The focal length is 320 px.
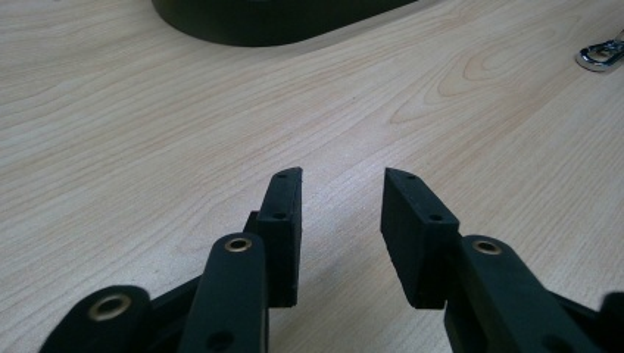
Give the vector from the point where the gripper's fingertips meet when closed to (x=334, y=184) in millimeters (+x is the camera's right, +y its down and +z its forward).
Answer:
(1, -4, 43)

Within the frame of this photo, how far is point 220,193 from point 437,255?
0.338ft

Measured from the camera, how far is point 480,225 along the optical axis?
5.87 inches

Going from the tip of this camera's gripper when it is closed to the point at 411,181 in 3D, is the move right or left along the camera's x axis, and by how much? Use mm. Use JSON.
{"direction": "right", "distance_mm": 19}

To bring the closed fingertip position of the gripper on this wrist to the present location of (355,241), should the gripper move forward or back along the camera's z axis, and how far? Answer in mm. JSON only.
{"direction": "forward", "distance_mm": 26}

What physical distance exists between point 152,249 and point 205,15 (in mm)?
149

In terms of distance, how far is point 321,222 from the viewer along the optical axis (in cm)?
14.3

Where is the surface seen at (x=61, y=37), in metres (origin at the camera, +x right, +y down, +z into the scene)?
(-0.162, -0.090, 0.204)

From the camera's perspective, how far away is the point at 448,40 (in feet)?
0.80

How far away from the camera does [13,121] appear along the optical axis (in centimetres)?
16.1

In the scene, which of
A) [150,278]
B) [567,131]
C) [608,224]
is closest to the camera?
[150,278]

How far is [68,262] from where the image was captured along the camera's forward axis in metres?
0.12

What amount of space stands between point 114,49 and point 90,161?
0.09m

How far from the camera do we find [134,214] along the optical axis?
13.8cm

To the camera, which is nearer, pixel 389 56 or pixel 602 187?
pixel 602 187

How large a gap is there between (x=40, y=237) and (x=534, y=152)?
245 millimetres

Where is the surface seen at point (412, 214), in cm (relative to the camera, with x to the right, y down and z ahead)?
(2.5, 0.9, 7.9)

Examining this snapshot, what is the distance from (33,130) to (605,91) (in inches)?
13.82

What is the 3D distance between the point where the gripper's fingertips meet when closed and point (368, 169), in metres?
0.05

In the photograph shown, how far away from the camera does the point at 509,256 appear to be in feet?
0.22

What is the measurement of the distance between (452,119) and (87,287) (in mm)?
198

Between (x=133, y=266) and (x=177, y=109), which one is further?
(x=177, y=109)

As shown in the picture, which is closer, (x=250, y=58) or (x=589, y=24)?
(x=250, y=58)

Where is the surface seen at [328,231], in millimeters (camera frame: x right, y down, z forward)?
(7, 24, 141)

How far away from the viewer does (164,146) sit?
161 millimetres

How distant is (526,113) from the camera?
0.20 m

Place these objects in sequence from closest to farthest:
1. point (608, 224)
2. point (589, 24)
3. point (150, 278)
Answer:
point (150, 278) < point (608, 224) < point (589, 24)
